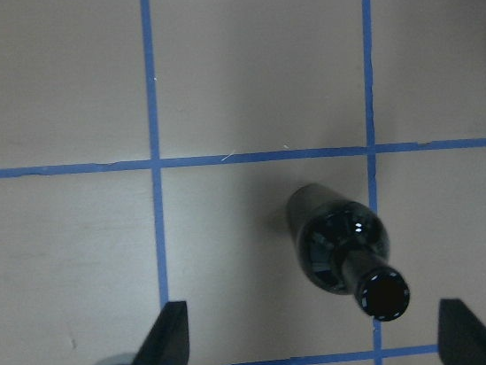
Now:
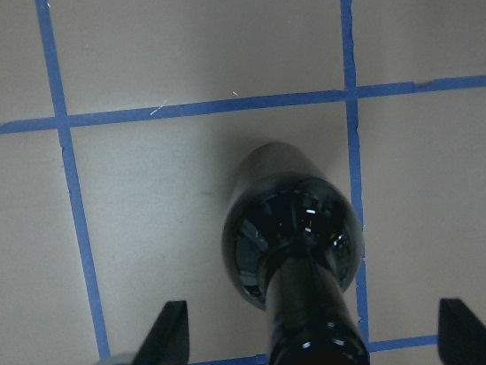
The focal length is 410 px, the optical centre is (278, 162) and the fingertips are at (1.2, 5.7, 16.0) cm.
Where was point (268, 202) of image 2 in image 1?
[329, 219]
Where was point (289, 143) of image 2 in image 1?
[325, 185]
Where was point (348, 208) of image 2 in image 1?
[380, 224]
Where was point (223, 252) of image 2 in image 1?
[298, 255]
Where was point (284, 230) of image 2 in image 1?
[342, 235]
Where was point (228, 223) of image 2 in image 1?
[302, 235]
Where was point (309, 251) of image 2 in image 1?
[361, 245]
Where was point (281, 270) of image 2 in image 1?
[348, 256]
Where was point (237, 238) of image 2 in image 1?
[310, 244]
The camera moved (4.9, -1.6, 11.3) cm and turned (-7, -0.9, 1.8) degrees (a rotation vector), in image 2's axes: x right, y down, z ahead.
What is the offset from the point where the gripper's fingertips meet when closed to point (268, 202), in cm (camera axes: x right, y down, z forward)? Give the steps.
Match in image 1: (329, 219)
Lens distortion: small
Without the rotation = (329, 219) rotated by (7, 0.9, -1.8) degrees = (336, 167)
Disparity in x = 336 - 268 = 68 px
Pixels from centre = 336 - 278 = 58 px
Depth = (focal length · move right - pixels from centre · move ahead) / disparity = (410 · 4.9 - 58 · 11.3) / 68 = (2009 - 655.4) / 68 = 1353.6 / 68 = 19.9 cm
Right of the camera = (x - centre x) · depth / focal length = (268 - 278) · 19.9 / 410 = -0.5 cm
Down from the camera = (y - centre y) · depth / focal length = (202 - 162) · 19.9 / 410 = 1.9 cm
From the fingertips = (right, down, depth) - fingertips = (-0.5, 1.9, 19.9) - (1.2, 5.7, 16.0) = (-1.7, -3.8, 3.9) cm
Is that point where the fingertips would close? no
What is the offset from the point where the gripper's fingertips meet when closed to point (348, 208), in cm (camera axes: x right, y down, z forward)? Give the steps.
Match in image 1: (380, 224)
Lens distortion: small
Without the rotation = (380, 224) rotated by (7, 0.9, -1.8) degrees = (387, 170)
Disparity in x = 387 - 348 = 39 px
Pixels from centre = 387 - 278 = 109 px
Depth = (focal length · move right - pixels from centre · move ahead) / disparity = (410 · 4.9 - 109 · 11.3) / 39 = (2009 - 1231.7) / 39 = 777.3 / 39 = 19.9 cm
Right of the camera = (x - centre x) · depth / focal length = (348 - 278) · 19.9 / 410 = 3.4 cm
Down from the camera = (y - centre y) · depth / focal length = (208 - 162) · 19.9 / 410 = 2.2 cm
From the fingertips = (right, down, depth) - fingertips = (3.4, 2.2, 19.9) - (1.2, 5.7, 16.0) = (2.2, -3.5, 3.9) cm
Is that point where the fingertips would close? no
